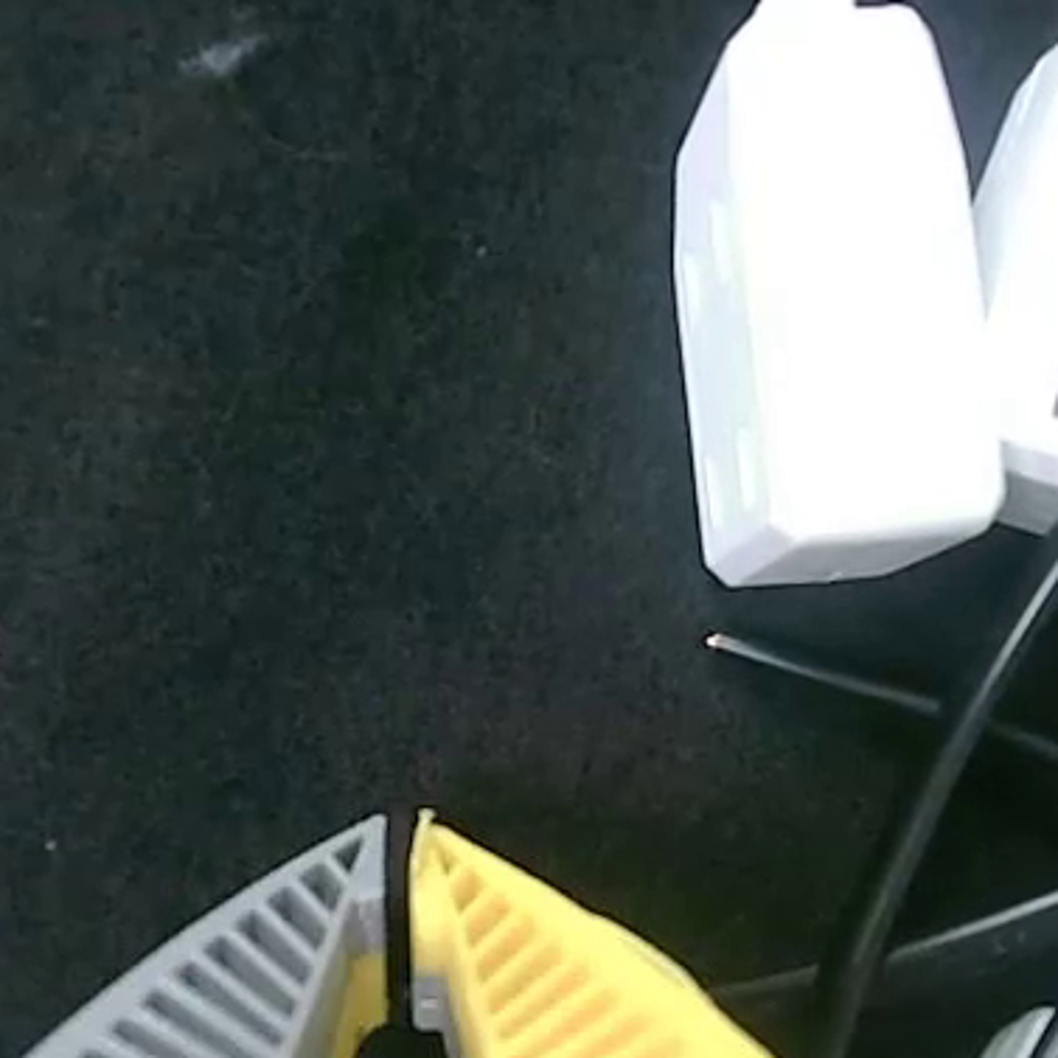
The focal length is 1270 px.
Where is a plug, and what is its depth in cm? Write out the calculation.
Pixel: (826, 279)
Endpoints: (678, 303), (974, 271)
Span in the image = sqrt((974 - 678)**2 + (303 - 271)**2) = 298 px
True span ~ 2.7 cm
Distance = focal length * true span / span in the image = 1270 * 2.7 / 298 = 11.5 cm
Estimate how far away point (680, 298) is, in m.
0.13
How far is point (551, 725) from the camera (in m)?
0.13
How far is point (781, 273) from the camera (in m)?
0.10
